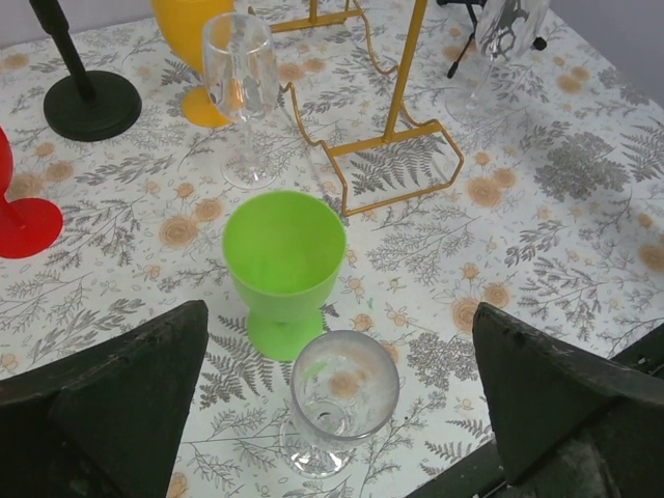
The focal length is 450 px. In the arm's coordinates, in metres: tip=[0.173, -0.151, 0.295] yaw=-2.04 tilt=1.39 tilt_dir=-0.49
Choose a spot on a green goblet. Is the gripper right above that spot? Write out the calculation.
Green goblet: pixel (284, 243)
Spot straight below the gripper: (319, 372)
Offset right in the picture ≈ -0.025 m
Offset up in the picture ≈ 0.130 m
Picture right, in the arm's axes = (cos(yaw), sin(yaw)) = (cos(-2.04), sin(-2.04)) = (-0.452, -0.892)
Picture up, in the arm's axes = (-sin(yaw), cos(yaw)) = (0.892, -0.452)
Move = offset right · picture right + offset up · picture up = -0.025 · (-0.452, -0.892) + 0.130 · (0.892, -0.452) = (0.127, -0.036) m
Goal = tip + move = (0.173, -0.151) + (0.127, -0.036) = (0.300, -0.187) m
Distance to move = √(0.127² + (-0.036)²) = 0.132 m
Lined up (within 0.02 m)? 0.132 ≥ 0.02, so no
